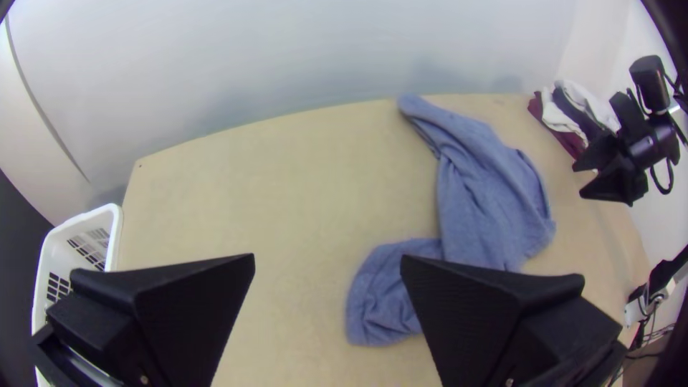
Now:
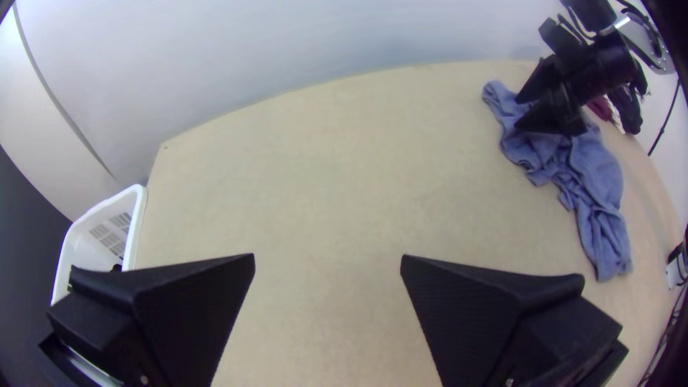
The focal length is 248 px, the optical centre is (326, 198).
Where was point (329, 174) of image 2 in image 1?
[294, 220]
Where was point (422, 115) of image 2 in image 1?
[389, 161]
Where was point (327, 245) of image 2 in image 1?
[289, 290]
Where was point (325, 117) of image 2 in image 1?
[295, 155]
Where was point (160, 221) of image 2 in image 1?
[136, 246]
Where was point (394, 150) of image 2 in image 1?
[357, 199]
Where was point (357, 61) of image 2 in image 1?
[334, 88]
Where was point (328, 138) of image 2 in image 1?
[296, 180]
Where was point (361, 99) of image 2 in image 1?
[332, 138]
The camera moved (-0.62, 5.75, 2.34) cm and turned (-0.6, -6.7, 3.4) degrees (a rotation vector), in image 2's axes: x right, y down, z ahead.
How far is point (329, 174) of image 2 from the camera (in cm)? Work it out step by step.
Match in image 1: (294, 220)
Lens distortion: small
With the camera's turn undone = (294, 220) rotated by (0.6, 6.7, -3.4) degrees = (324, 218)
Parallax in y = 218 − 174 = 44 px
Pixels from centre = 218 − 198 = 20 px
Depth = (focal length × move down − pixels from centre × move ahead) / parallax = (248 × 5.75 − 20 × 2.34) / 44 = (1426 − 46.8) / 44 = 1379.2 / 44 = 31.3 cm
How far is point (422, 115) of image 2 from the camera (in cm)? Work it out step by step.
Match in image 1: (389, 161)
Lens distortion: too large to triangulate
Estimated depth ≈ 35.0 cm
